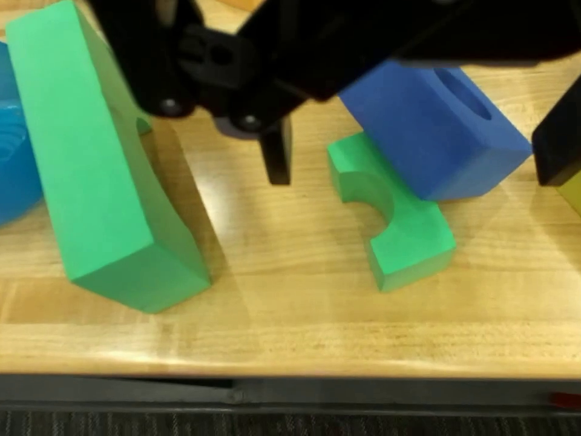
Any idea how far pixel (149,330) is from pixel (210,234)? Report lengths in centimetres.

7 cm.

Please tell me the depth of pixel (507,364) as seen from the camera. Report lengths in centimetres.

25 cm.

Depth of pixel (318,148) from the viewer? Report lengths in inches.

12 in.

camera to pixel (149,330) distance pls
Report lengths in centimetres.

28 cm.

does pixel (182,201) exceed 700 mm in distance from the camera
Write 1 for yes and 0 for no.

0

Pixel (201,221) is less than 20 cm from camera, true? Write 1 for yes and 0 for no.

0

